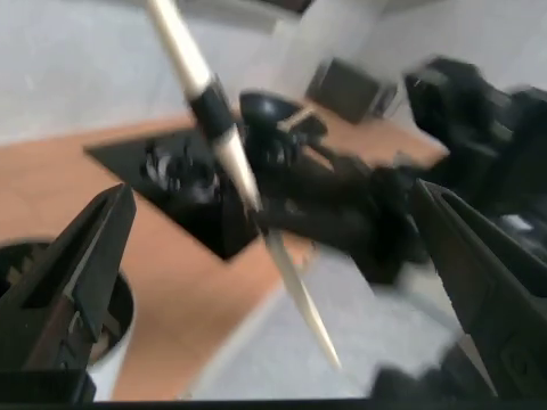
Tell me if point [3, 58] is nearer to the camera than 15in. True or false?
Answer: False
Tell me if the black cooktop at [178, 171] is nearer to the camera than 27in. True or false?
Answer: False
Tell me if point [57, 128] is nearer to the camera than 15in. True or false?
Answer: False
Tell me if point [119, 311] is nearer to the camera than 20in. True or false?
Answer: True
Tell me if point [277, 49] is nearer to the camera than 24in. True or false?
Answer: False
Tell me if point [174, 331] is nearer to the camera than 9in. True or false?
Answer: False
